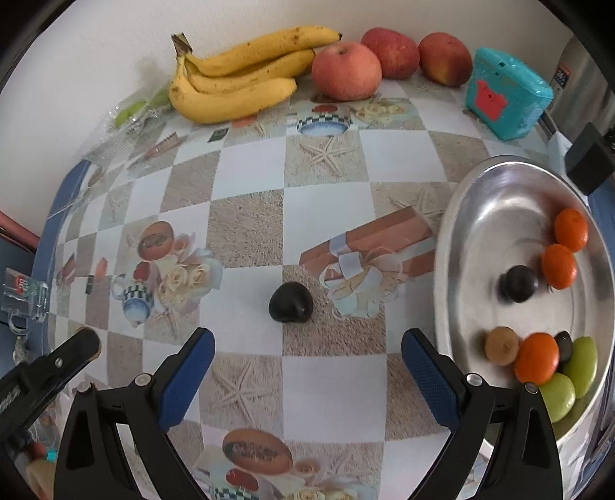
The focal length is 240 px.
If the brown fruit near column 501, row 345 were turned to face the dark plum, would it be facing to the right or left in the photo?
Answer: left
To drag the dark plum away from the brown fruit near column 501, row 345, should I pull it rightward in the picture?
Answer: no
Want the steel bowl near column 481, row 200 closer to the image centre? Push it from which side, right or left?
Answer: right
Suppose a robot drags the steel bowl near column 481, row 200 a little to the right. Relative to the image, is that away from the centre or toward the centre?
Answer: away from the centre
